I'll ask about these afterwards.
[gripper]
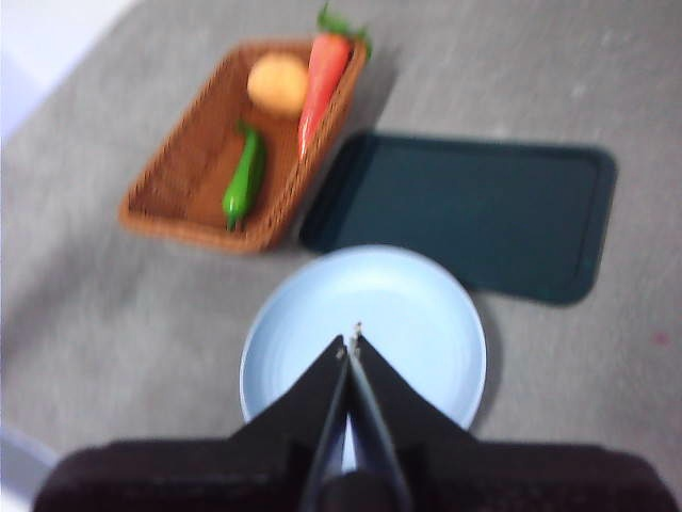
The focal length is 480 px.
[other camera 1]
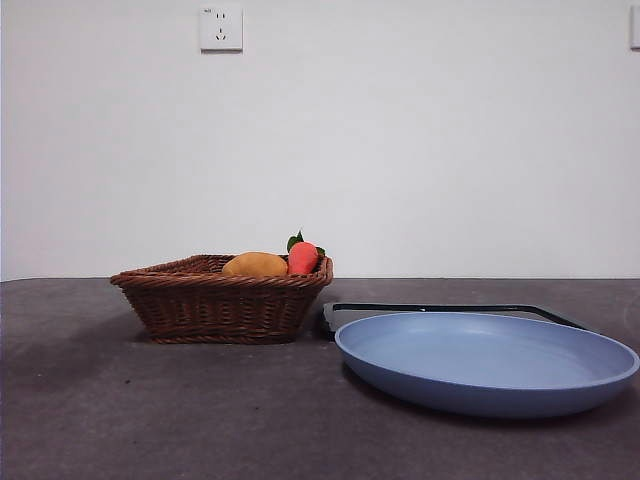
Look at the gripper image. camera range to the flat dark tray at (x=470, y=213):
43.9cm.
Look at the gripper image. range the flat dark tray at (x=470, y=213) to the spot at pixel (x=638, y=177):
14.2cm.
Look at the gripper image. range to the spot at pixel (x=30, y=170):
70.9cm.
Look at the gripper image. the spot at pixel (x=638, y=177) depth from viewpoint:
41.1cm.
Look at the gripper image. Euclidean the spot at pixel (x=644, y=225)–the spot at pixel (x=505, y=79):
22.0cm.
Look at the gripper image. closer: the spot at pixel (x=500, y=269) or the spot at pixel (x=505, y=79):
The spot at pixel (x=500, y=269).
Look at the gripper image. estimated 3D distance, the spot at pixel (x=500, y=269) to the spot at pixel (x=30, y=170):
68.3cm.
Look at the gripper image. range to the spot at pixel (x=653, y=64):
46.8cm.
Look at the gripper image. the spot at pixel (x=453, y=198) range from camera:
45.3cm.
